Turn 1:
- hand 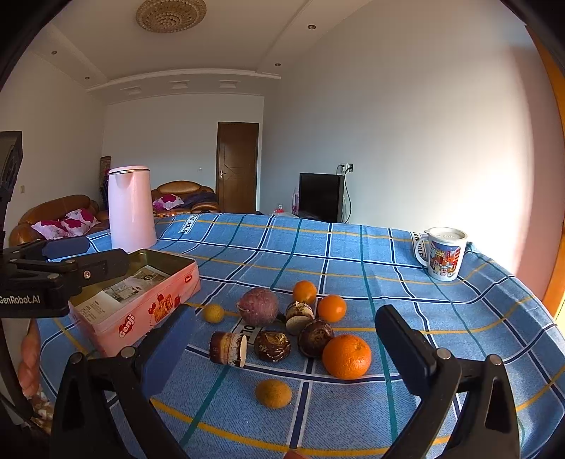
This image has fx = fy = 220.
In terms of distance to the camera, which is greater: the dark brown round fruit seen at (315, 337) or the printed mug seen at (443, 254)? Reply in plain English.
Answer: I'd go with the printed mug.
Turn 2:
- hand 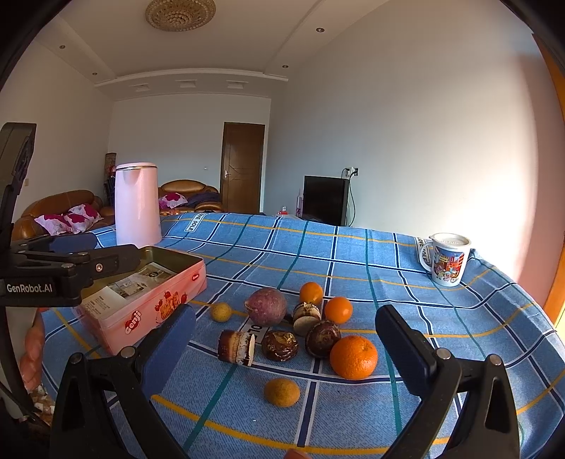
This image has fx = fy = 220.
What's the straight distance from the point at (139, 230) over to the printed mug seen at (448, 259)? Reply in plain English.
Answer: Estimated: 711 mm.
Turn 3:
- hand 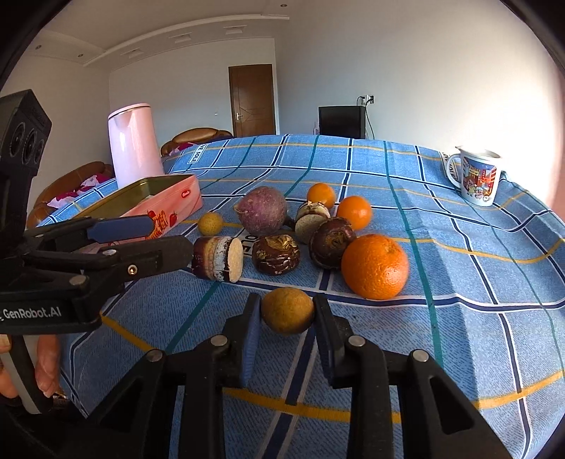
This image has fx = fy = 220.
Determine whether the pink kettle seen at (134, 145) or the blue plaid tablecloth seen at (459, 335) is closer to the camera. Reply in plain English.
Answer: Pretty sure it's the blue plaid tablecloth.
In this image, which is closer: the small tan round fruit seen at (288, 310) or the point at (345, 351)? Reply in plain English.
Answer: The point at (345, 351) sits closer.
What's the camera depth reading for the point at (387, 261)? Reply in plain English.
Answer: Around 122 mm.
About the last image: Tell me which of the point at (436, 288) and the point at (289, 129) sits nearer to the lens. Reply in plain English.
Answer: The point at (436, 288) is nearer.
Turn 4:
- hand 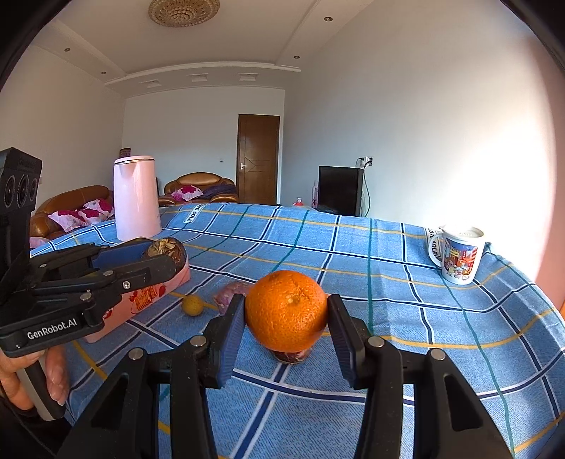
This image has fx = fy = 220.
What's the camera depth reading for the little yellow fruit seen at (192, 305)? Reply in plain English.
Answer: It's 227 mm away.
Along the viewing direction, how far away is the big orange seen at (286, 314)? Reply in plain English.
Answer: It's about 100 mm away.
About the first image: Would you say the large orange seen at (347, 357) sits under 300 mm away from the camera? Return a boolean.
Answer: True
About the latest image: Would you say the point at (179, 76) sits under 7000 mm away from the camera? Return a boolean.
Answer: True
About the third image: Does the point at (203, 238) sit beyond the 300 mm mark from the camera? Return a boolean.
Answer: False
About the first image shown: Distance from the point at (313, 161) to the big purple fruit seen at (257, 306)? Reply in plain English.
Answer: Somewhere around 2376 mm.
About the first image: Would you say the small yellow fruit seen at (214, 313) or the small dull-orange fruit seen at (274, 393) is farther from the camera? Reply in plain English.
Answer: The more distant is the small yellow fruit.
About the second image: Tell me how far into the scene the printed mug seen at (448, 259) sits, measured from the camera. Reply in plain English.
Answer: Roughly 348 mm.
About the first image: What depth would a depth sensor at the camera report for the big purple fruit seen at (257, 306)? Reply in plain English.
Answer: 231 mm, roughly.
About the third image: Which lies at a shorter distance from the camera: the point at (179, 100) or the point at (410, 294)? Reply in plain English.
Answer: The point at (410, 294) is closest.
